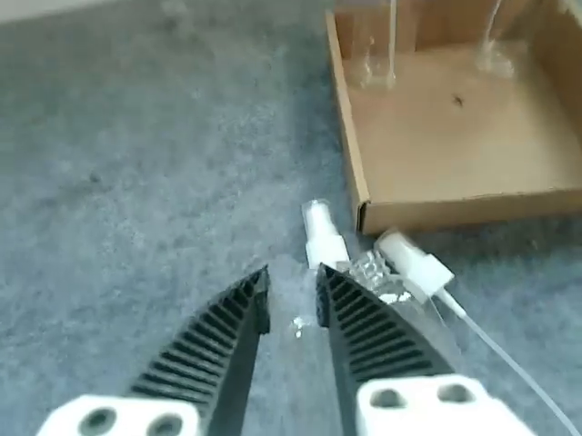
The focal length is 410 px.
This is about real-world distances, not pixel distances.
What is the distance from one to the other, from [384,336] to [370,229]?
0.14 metres

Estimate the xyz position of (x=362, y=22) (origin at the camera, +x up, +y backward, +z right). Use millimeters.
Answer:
(122, -257, 45)

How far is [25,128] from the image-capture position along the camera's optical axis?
1.002ft

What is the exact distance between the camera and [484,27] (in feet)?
0.94

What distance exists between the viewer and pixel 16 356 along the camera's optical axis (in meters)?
0.23

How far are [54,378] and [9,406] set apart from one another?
0.03 meters

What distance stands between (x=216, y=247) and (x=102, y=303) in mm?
73

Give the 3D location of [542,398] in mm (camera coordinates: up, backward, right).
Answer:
(-87, -198, 121)

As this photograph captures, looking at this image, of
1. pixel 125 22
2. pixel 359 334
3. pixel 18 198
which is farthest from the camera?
pixel 125 22

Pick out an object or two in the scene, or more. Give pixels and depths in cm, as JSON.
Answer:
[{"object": "cardboard box", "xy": [455, 136], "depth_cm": 26.5}]

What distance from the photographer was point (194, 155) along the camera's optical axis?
0.28m

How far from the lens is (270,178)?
266 mm

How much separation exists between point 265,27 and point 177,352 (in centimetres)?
29.9

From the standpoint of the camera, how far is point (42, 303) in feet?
0.80

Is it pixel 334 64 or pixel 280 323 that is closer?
pixel 280 323

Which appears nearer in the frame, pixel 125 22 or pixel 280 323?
pixel 280 323

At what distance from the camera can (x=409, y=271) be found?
0.697 ft

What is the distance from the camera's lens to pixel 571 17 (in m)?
0.25
